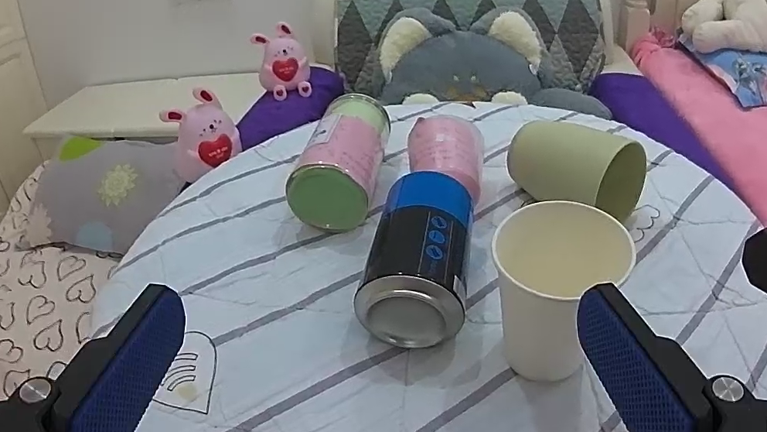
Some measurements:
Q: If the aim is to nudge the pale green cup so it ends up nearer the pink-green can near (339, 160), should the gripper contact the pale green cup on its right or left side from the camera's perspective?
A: right
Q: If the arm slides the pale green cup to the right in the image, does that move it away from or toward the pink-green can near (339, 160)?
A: away from
